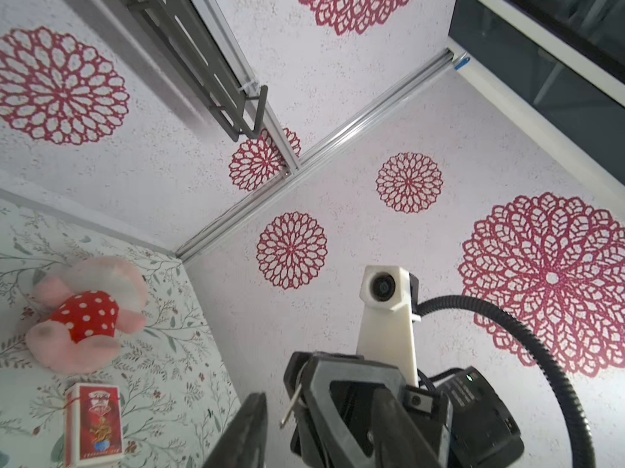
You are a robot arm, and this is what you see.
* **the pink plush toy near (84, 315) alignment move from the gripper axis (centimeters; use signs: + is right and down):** -30, 16
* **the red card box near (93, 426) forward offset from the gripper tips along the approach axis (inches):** 6
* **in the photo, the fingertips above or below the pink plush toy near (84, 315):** below
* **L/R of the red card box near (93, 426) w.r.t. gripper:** left
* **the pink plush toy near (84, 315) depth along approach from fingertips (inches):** 9
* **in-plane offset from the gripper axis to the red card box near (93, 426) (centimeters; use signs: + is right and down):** -27, 25
